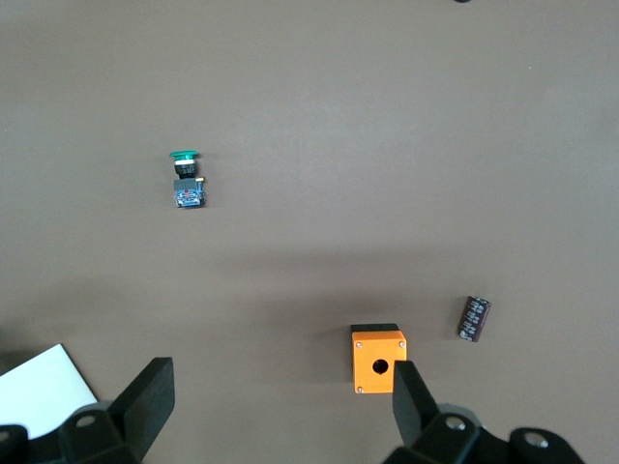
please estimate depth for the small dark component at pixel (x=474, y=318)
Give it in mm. About 546 millimetres.
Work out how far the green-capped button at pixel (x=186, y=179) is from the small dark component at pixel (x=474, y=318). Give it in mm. About 461 millimetres apart.
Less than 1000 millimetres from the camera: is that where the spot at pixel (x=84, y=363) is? yep
